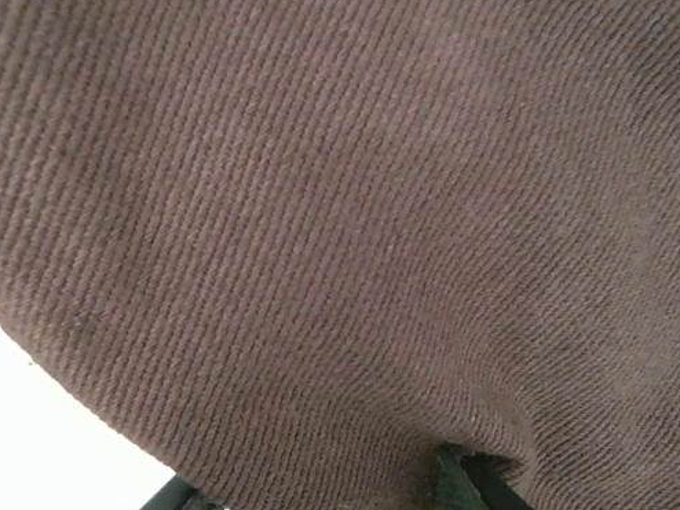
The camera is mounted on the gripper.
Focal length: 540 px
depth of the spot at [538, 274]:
3 inches
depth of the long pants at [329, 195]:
3 inches
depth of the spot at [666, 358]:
4 inches
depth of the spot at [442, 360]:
3 inches
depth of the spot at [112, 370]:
3 inches
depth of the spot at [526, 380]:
4 inches
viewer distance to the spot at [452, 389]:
3 inches
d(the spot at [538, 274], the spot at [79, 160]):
3 inches
